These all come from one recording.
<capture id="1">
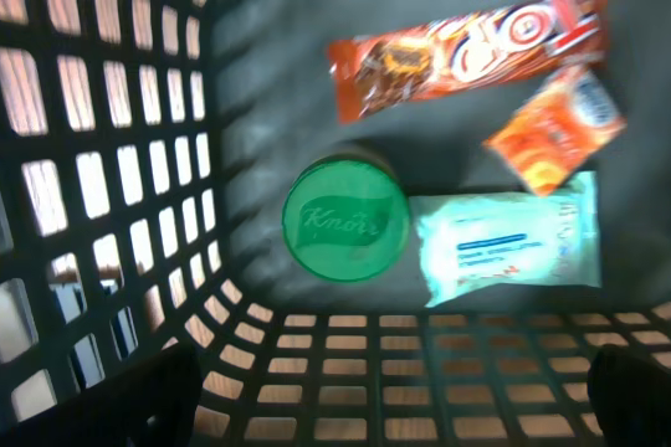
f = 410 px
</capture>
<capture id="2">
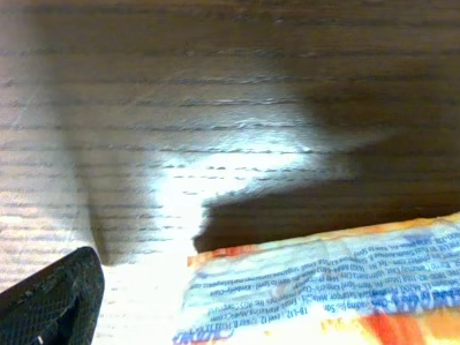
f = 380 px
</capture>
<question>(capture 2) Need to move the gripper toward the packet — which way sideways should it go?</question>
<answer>right</answer>
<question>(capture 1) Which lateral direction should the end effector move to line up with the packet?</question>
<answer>right</answer>
